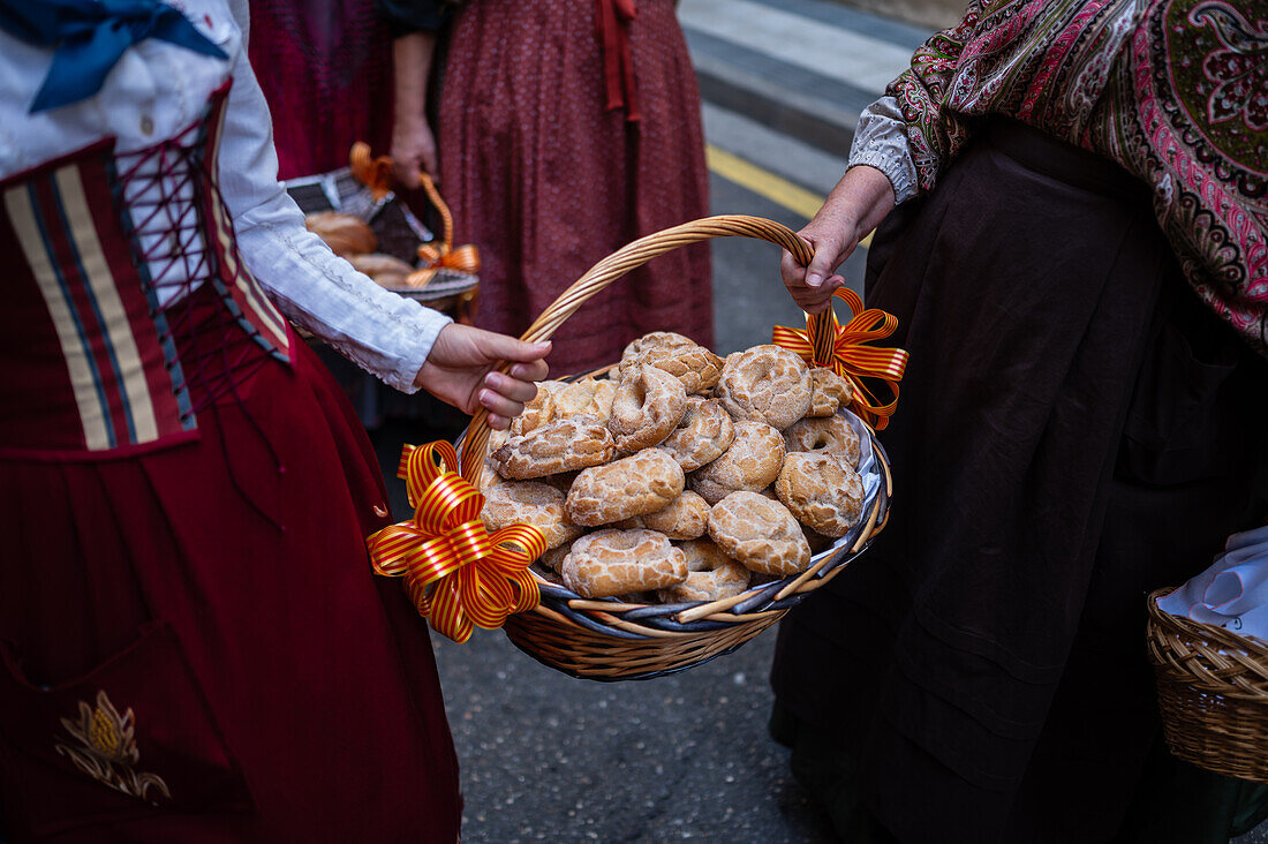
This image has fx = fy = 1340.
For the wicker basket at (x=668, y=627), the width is 40.1 cm.
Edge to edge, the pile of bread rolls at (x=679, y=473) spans 36.0 cm.
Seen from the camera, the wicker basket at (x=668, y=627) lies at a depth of 111.7 cm.
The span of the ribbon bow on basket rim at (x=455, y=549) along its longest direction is 16.2 cm.
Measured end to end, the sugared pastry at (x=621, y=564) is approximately 11.1 cm.
